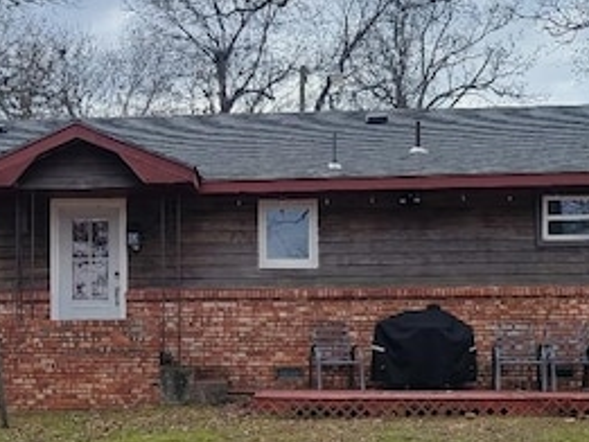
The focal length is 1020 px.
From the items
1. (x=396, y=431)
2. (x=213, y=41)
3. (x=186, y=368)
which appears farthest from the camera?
(x=213, y=41)

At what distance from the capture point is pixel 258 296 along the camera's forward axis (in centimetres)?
1383

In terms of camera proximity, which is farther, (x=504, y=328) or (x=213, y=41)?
(x=213, y=41)

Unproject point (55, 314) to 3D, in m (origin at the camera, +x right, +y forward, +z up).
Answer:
(-3.38, 14.14, -1.31)

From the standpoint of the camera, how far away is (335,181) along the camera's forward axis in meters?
14.1

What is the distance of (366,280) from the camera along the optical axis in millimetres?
14467

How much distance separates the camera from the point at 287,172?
14482 millimetres

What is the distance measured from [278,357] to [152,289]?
1966 millimetres

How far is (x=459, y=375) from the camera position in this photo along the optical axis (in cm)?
1338

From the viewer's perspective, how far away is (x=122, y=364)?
42.9ft

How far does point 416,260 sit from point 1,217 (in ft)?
19.4

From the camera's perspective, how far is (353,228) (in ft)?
47.8

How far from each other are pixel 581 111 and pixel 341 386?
6.88 metres

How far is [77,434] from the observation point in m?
10.6

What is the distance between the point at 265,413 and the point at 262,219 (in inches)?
135

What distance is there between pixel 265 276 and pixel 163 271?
143 centimetres

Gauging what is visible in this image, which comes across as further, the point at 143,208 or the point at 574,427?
the point at 143,208

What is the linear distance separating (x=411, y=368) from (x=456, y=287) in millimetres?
1534

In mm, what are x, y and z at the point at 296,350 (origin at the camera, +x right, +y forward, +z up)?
(27, 13794, -1758)

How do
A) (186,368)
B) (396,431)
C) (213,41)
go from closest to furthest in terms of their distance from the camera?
(396,431) < (186,368) < (213,41)

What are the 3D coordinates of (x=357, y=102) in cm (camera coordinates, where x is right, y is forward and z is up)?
(197, 3366, 374)

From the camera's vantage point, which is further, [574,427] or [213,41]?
[213,41]

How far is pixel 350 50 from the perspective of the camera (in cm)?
3370
